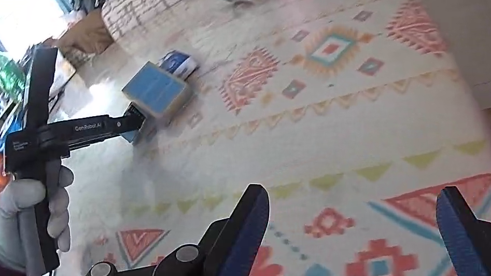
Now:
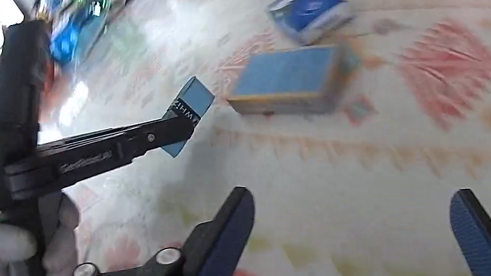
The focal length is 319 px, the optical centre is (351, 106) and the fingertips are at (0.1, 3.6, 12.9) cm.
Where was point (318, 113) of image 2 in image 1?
[174, 128]
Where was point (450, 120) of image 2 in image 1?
[241, 108]
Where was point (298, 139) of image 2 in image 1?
[164, 146]
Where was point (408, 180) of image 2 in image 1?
[215, 147]
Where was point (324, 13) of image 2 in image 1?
[179, 66]
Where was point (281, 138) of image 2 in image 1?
[155, 148]
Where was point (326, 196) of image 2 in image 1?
[175, 171]
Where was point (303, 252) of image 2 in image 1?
[163, 205]
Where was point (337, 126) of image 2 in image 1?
[183, 132]
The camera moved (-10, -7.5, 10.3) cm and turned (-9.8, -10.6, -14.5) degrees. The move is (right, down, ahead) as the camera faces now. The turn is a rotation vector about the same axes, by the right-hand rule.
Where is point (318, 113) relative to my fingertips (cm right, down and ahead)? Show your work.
Same point in image 1: (174, 128)
Lens distortion: large, but it mostly cancels out here
Without the rotation = (174, 128) rotated by (9.8, 10.6, 14.5) degrees = (249, 39)
Disparity in y = 39 - 113 = -74 px
Pixels from centre = 39 - 106 = -67 px
Depth = (focal length * move down - pixels from centre * move ahead) / disparity = (319 * (-7.5) - (-67) * 10.3) / (-74) = (-2392.5 - (-690.1)) / (-74) = -1702.4 / (-74) = 23.0 cm
Right of the camera = (x - centre x) * depth / focal length = (318 - 351) * 23.0 / 319 = -2.4 cm
Down from the camera = (y - centre y) * depth / focal length = (113 - 106) * 23.0 / 319 = 0.5 cm
From the fingertips = (right, down, depth) - fingertips = (-2.4, 0.5, 23.0) - (0.1, 3.6, 12.9) = (-2.5, -3.1, 10.1) cm
Is that point where the fingertips would close? no
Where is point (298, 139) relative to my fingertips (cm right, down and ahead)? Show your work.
Same point in image 1: (164, 146)
Lens distortion: large, but it mostly cancels out here
Without the rotation = (164, 146) rotated by (9.8, 10.6, 14.5) degrees = (238, 53)
Disparity in y = 53 - 139 = -86 px
Pixels from centre = 53 - 106 = -53 px
Depth = (focal length * move down - pixels from centre * move ahead) / disparity = (319 * (-7.5) - (-53) * 10.3) / (-86) = (-2392.5 - (-545.9)) / (-86) = -1846.6 / (-86) = 21.5 cm
Right of the camera = (x - centre x) * depth / focal length = (298 - 351) * 21.5 / 319 = -3.6 cm
Down from the camera = (y - centre y) * depth / focal length = (139 - 106) * 21.5 / 319 = 2.2 cm
From the fingertips = (right, down, depth) - fingertips = (-3.6, 2.2, 21.5) - (0.1, 3.6, 12.9) = (-3.7, -1.4, 8.6) cm
Is that point where the fingertips would close? no
